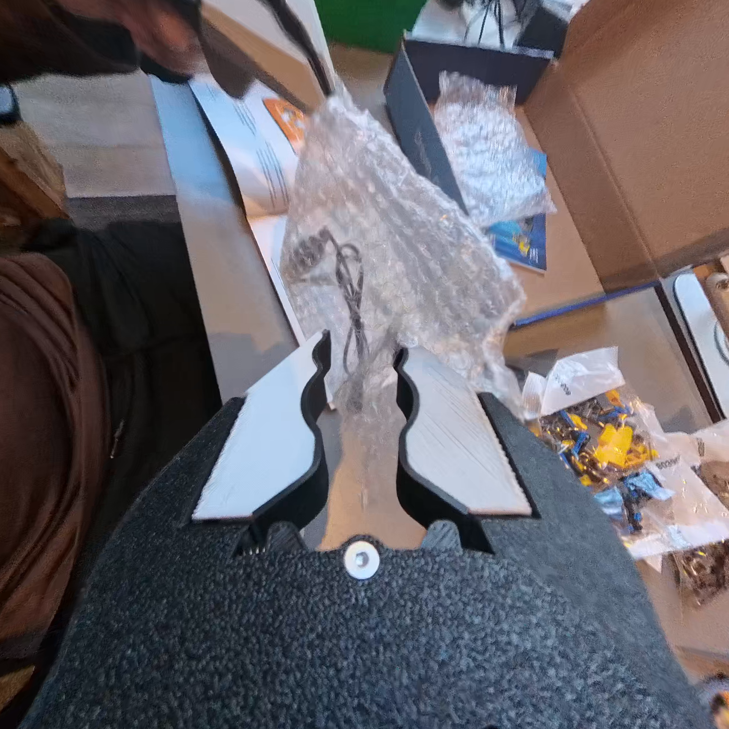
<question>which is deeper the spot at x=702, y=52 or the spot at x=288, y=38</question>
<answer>I'd go with the spot at x=702, y=52.</answer>
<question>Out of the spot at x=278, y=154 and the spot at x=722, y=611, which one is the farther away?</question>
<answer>The spot at x=722, y=611.</answer>
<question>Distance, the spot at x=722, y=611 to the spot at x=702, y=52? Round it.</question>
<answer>Roughly 61 cm in a straight line.</answer>
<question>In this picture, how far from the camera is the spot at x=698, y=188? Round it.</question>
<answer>Approximately 33 cm.</answer>
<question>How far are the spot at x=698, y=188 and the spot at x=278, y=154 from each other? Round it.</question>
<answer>Around 44 cm, point to point.</answer>
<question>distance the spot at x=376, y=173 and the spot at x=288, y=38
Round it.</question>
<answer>The distance is about 8 cm.</answer>
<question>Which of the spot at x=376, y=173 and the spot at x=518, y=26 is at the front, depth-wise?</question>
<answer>The spot at x=376, y=173, by the look of it.</answer>
